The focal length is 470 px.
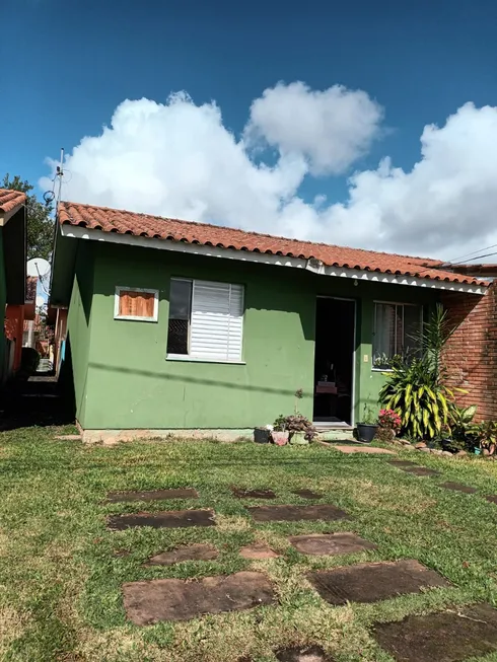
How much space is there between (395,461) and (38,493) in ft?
16.9

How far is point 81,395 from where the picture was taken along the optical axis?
8.21 metres

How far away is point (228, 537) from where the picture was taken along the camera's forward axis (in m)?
3.79

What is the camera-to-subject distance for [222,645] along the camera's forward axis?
2348 millimetres

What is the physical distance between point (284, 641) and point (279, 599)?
16.9 inches

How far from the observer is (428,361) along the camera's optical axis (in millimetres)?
9680

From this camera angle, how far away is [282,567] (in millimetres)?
3297

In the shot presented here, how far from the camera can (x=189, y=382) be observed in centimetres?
800

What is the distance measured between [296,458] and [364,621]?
440 cm

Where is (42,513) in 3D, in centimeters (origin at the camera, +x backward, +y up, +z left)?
(-407, -158, 178)

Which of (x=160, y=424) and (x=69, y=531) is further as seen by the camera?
(x=160, y=424)

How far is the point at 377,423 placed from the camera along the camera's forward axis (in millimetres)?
9336

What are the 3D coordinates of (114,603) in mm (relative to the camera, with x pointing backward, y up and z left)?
(-2656, -1536, 756)

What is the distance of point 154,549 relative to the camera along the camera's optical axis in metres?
3.46

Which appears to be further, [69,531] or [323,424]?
[323,424]

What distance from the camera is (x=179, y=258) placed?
7980 mm

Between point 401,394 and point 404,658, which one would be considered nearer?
point 404,658

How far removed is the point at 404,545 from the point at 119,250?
5.88 m

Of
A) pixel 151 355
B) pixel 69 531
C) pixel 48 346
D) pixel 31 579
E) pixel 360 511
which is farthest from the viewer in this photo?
pixel 48 346

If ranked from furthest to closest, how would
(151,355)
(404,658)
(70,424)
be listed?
(70,424) > (151,355) > (404,658)

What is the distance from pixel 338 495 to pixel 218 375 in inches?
138

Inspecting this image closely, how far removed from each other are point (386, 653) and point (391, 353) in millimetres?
8103

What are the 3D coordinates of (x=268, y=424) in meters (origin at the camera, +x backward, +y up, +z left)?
(-8.57, -1.69, -0.36)
